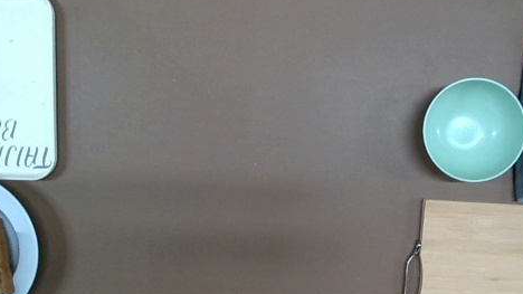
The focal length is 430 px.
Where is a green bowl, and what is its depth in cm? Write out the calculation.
Pixel: (475, 130)
Endpoints: (474, 78), (474, 181)
Size in pixels = 181 - 78 = 103 px
Real size: about 13.4 cm
Distance from the camera = focal length * real size / size in pixels = 430 * 13.4 / 103 = 55.9 cm
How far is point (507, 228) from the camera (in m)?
0.60
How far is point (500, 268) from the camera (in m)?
0.60
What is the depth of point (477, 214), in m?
0.60
